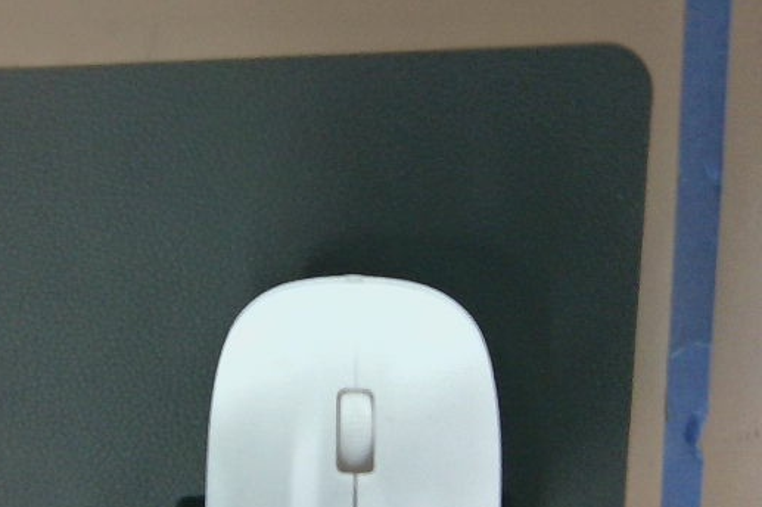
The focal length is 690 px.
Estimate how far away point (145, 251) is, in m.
0.160
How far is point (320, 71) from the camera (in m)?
0.151
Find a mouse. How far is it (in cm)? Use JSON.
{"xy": [354, 457], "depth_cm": 13.8}
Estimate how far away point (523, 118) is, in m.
0.152
